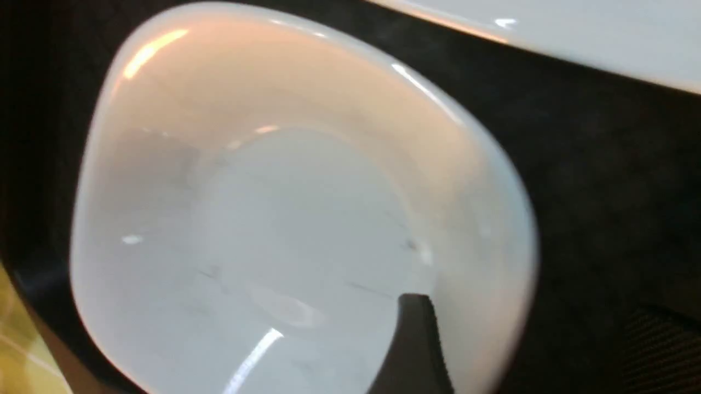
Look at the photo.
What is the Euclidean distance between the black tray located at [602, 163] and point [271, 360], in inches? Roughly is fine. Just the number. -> 5
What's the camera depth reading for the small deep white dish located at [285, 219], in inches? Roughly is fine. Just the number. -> 6
